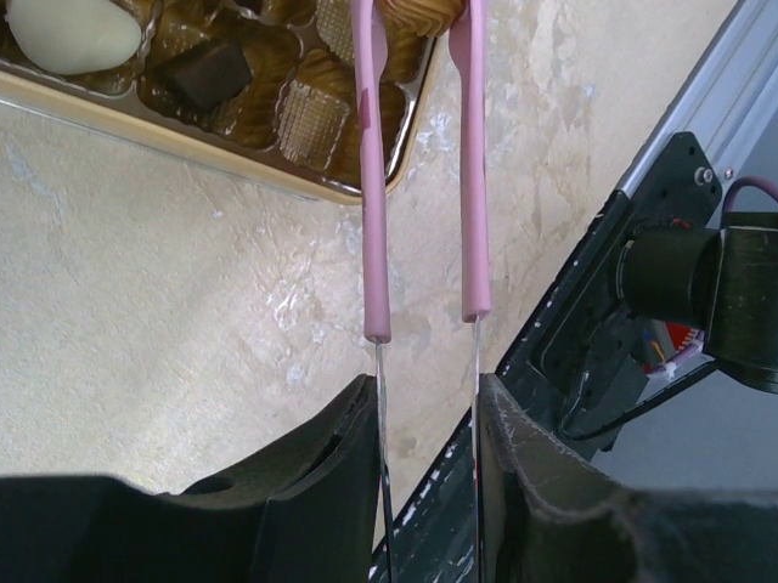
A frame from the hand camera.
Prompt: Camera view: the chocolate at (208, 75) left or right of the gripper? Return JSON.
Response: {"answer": "left"}

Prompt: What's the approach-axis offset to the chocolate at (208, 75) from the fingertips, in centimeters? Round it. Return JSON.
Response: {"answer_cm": 10}

